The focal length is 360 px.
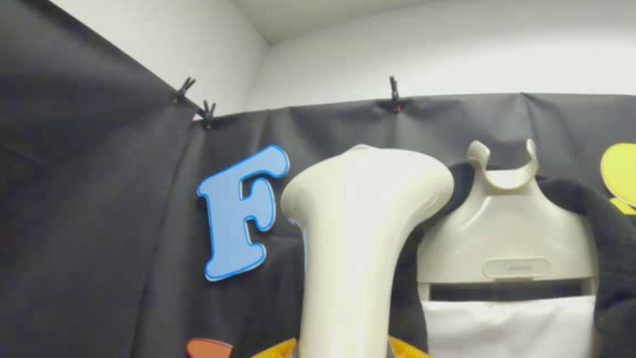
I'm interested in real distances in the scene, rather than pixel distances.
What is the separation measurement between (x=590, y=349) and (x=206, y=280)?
77.5cm

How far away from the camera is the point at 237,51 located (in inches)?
75.42

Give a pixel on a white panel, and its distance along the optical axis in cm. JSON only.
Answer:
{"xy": [511, 348], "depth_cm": 17.1}

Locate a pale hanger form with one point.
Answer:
(507, 231)

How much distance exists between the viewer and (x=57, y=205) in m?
0.612

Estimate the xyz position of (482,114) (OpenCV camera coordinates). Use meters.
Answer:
(0.394, -0.185, 0.793)

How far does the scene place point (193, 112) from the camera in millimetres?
1084

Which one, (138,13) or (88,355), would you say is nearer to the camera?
(88,355)

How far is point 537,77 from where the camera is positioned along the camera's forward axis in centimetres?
96.1

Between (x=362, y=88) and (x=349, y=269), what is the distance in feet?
4.575

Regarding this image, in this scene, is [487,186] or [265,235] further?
[265,235]

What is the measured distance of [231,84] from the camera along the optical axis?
1839 mm

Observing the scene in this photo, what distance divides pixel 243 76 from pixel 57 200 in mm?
1513

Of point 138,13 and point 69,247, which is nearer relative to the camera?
point 69,247

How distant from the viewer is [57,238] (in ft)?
1.952

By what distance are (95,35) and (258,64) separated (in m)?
1.413

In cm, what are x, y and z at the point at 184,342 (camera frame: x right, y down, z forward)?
(-30.9, 41.5, 68.9)

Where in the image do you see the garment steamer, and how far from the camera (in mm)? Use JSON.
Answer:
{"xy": [348, 325], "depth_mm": 115}

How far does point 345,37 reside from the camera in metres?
1.756

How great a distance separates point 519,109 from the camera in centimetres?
75.7
